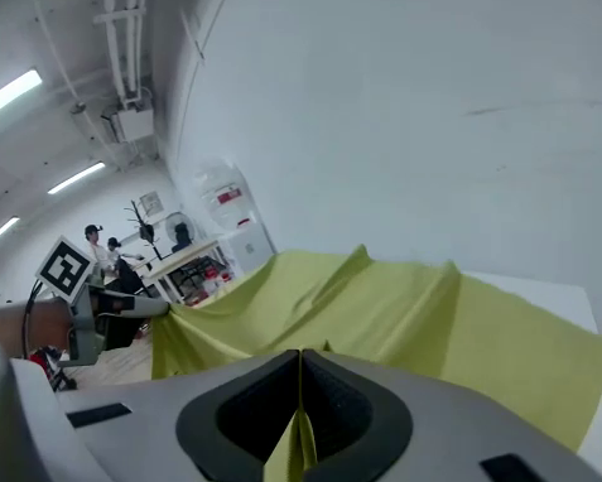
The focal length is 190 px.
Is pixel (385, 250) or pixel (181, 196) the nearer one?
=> pixel (385, 250)
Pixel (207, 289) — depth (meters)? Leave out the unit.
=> 1.63
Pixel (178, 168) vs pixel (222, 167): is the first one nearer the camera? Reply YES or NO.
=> NO.
